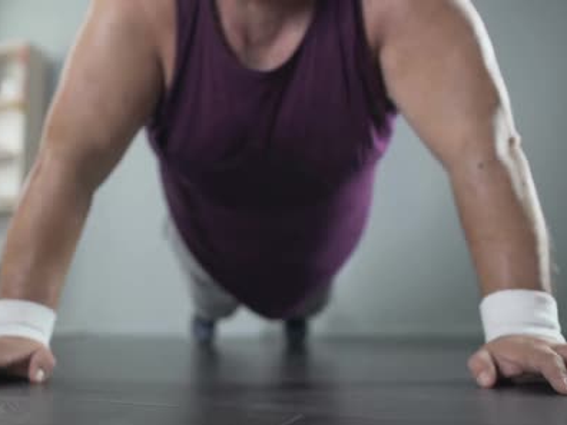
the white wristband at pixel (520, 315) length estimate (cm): 7.5
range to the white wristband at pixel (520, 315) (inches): 31.6
